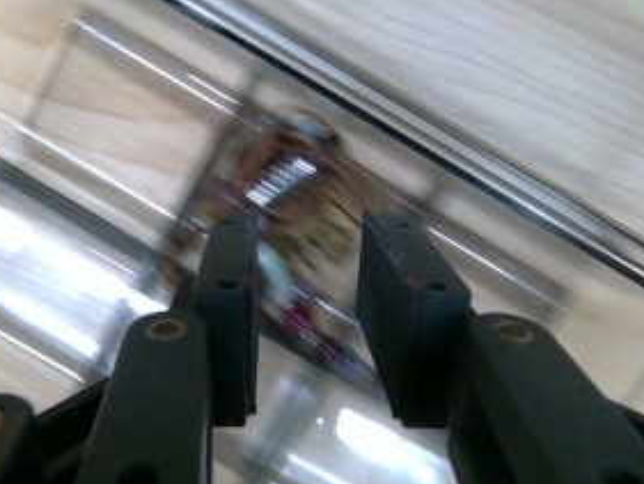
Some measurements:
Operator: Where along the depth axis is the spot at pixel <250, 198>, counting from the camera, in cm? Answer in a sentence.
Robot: From the viewpoint of this photo, the spot at pixel <250, 198> is 15.5 cm away.
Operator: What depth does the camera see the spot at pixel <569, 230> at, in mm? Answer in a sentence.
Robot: The spot at pixel <569, 230> is at a depth of 165 mm.
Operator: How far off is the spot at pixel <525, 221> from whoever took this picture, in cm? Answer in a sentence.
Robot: From where the picture was taken, the spot at pixel <525, 221> is about 16.4 cm away.
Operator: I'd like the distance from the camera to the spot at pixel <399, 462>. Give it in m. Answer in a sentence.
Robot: The distance from the camera to the spot at pixel <399, 462> is 0.173 m.
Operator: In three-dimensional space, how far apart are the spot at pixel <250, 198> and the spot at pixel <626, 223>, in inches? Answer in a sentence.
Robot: The Euclidean distance from the spot at pixel <250, 198> to the spot at pixel <626, 223> measures 4.7 in.
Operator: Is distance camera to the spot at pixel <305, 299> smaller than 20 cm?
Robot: yes
